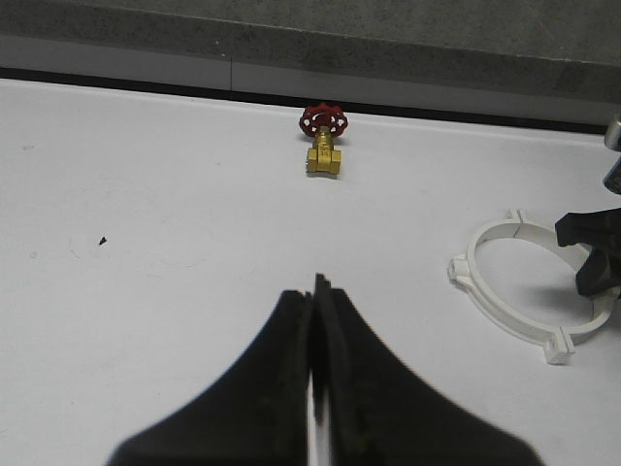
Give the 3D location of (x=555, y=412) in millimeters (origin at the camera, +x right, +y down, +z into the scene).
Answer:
(173, 142, 340)

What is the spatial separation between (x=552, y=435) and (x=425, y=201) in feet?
0.758

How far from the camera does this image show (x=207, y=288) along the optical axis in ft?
1.247

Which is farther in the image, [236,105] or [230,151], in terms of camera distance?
[236,105]

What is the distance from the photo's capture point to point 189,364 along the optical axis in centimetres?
33.5

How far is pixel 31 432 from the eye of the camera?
0.293 m

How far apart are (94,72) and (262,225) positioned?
0.292 meters

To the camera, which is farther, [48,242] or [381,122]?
[381,122]

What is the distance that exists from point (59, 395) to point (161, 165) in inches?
9.20

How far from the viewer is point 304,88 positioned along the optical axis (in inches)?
22.30

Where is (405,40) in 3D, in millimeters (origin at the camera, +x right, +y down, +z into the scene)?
(101, -184, 516)

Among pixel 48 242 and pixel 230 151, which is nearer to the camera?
pixel 48 242

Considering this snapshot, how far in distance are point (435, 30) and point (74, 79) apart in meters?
0.418

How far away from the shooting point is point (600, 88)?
552 mm

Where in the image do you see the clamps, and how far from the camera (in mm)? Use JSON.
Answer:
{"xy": [524, 292], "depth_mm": 414}

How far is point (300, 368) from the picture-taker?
0.082m

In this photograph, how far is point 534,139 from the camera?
58.2cm

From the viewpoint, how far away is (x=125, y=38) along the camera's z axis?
1.695ft
